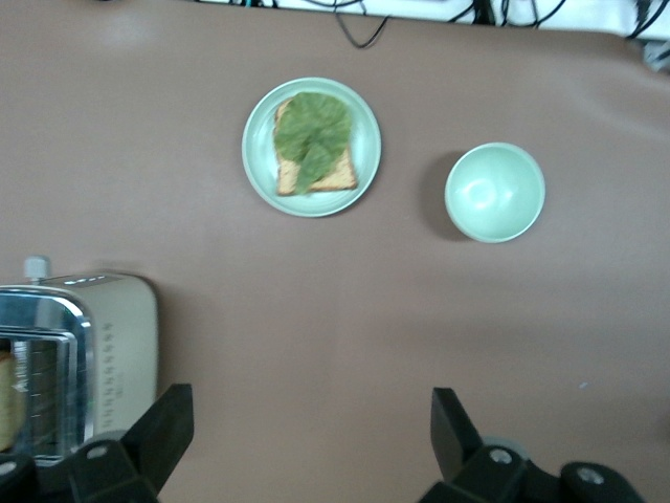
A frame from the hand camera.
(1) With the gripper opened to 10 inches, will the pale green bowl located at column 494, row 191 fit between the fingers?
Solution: yep
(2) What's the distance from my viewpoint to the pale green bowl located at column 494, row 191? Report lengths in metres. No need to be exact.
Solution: about 0.60 metres
